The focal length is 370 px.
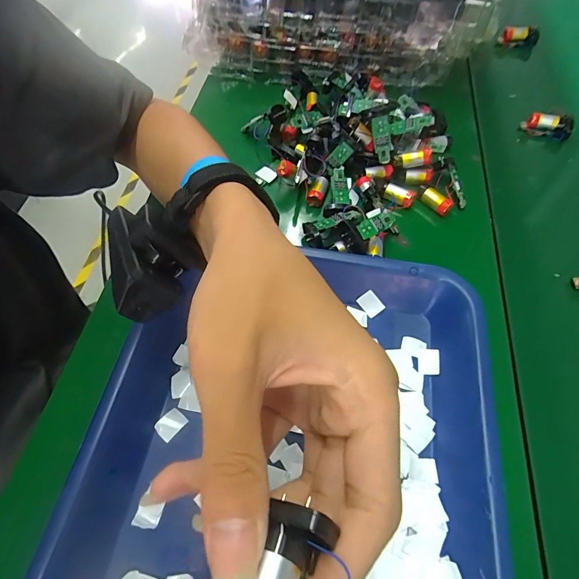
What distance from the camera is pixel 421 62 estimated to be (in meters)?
0.441

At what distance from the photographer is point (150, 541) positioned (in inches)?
9.00

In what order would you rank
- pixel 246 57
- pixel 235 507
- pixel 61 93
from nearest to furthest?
pixel 235 507 → pixel 61 93 → pixel 246 57

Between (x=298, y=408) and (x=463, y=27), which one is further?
(x=463, y=27)

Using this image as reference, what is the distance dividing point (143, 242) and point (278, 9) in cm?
36.2

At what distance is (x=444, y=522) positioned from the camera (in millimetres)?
229

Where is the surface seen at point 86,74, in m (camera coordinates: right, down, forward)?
(-0.131, -0.139, 0.241)

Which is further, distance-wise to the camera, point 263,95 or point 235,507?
point 263,95

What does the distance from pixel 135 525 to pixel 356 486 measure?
6.95 inches

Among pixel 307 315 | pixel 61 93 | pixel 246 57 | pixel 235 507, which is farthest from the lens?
pixel 246 57

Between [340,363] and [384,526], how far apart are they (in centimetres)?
5.1

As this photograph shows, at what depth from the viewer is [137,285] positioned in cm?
18.2

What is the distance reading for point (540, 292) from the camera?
1.135 ft

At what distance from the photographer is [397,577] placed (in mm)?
214

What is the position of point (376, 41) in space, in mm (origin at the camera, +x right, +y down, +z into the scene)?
(101, -286, 430)

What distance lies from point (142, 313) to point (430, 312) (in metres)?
0.220

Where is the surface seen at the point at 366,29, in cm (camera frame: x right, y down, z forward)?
(8.7, -29.1, 41.8)

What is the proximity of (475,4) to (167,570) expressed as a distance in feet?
1.809

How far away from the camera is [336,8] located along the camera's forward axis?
402mm

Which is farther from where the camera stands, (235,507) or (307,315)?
(307,315)

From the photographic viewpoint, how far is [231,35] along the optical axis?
0.440 m

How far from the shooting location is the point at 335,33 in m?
0.424

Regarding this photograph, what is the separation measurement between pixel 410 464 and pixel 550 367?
0.713 feet
